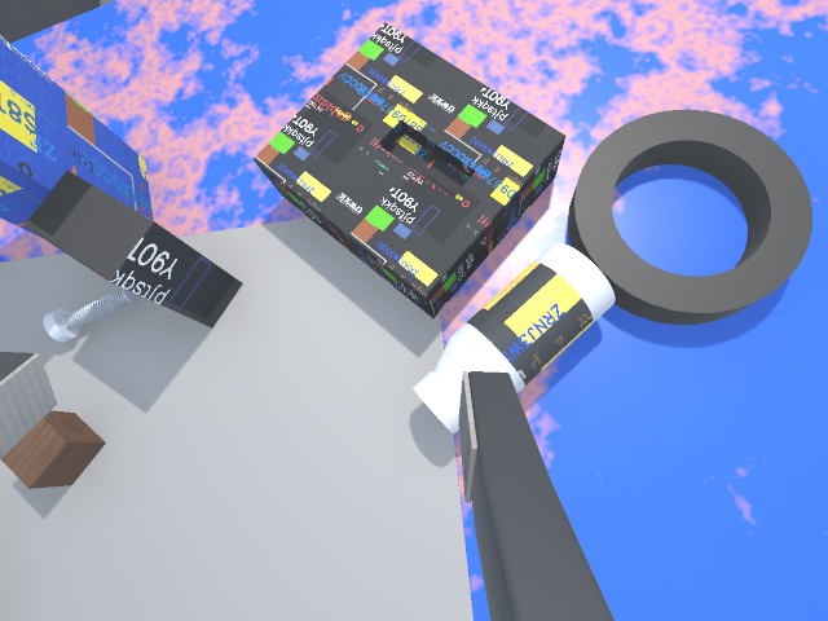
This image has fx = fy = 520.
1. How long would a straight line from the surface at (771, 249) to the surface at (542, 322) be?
0.122 m
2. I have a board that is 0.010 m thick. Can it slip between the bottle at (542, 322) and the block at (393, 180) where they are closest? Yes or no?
Yes
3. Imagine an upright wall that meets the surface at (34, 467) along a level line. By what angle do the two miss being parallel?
89°
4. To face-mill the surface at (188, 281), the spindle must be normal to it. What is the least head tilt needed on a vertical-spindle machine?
90°
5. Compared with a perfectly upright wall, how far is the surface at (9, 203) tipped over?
0°
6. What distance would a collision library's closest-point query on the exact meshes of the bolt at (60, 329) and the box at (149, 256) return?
0.006 m
